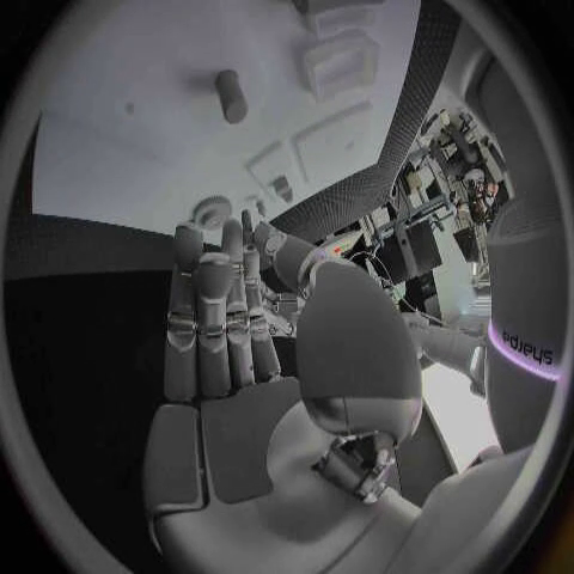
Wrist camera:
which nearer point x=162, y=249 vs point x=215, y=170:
Point x=215, y=170.
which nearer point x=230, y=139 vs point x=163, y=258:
Point x=230, y=139.
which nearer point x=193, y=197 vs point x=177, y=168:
Point x=177, y=168.
